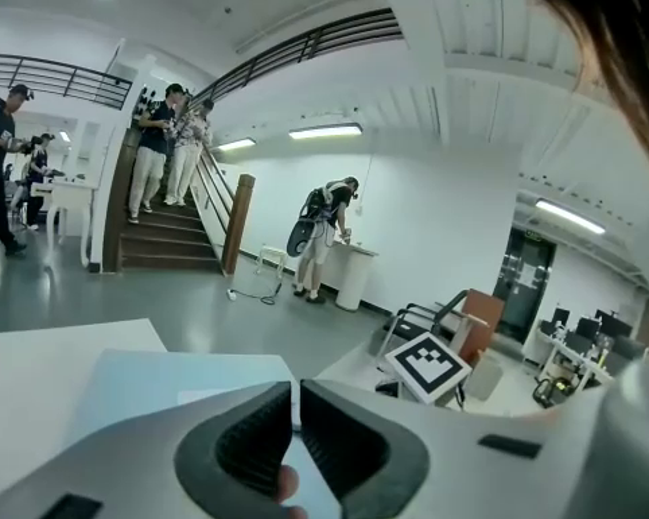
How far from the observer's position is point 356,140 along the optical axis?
2962 mm

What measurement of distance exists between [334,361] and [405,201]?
2.214m

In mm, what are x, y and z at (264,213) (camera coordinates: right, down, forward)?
(-1125, -894, 3739)

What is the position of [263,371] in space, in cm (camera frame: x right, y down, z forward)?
(-8.1, 15.3, 24.3)

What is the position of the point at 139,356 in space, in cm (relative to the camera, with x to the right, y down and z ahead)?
(-23.6, 12.3, 17.8)

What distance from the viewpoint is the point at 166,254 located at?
185.3 centimetres

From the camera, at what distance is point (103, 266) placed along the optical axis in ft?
3.723

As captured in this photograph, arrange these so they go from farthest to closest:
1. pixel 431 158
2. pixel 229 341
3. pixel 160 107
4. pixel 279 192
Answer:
1. pixel 279 192
2. pixel 431 158
3. pixel 160 107
4. pixel 229 341

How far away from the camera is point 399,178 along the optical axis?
265.8 centimetres

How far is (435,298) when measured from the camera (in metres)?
2.361

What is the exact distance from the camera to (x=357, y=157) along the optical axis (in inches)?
116.04

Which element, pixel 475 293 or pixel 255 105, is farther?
pixel 255 105

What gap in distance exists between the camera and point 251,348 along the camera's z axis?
1069 millimetres

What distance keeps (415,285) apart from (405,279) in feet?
0.444

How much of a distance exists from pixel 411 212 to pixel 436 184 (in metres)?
0.491

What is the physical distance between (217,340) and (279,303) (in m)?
0.921

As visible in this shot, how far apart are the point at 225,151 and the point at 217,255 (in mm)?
3683

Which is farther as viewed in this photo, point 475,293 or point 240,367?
point 475,293

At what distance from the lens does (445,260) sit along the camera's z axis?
2349mm

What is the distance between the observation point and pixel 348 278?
2.454 m

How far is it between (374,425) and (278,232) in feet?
11.956

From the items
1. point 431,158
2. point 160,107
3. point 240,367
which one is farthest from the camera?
point 431,158

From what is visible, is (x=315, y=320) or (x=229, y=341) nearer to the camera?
(x=229, y=341)
